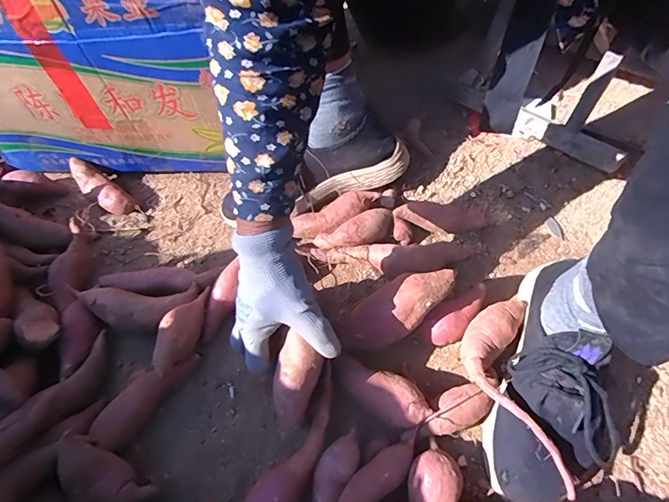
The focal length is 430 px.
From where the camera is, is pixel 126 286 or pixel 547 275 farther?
pixel 126 286

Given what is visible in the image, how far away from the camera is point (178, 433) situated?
419mm

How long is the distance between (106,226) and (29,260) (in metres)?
0.105

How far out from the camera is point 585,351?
13.89 inches

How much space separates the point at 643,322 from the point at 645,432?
0.208m

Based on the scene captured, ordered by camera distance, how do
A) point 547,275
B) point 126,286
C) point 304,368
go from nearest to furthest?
point 304,368 < point 547,275 < point 126,286

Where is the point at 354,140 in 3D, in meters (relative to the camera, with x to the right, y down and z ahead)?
(0.024, -0.133, 0.522)

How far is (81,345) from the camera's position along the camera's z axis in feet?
1.532

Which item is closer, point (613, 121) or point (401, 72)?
point (613, 121)

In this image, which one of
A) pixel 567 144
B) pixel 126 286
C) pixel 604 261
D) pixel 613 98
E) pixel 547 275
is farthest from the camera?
pixel 613 98

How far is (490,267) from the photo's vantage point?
505 mm

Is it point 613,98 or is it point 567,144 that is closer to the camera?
point 567,144

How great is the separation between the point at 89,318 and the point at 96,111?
10.42 inches

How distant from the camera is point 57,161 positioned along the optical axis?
0.654m

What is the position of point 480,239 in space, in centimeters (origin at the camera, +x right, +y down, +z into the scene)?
(17.7, -1.3, 52.3)

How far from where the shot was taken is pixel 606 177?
1.838 feet

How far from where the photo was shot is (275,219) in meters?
0.334

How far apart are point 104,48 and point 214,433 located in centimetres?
42.2

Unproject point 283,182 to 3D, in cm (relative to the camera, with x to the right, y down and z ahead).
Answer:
(-3.8, -5.2, 32.8)

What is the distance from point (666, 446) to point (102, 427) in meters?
0.510

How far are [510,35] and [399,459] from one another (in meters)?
0.355

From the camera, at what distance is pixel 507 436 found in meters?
0.372

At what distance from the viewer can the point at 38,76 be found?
0.519 m
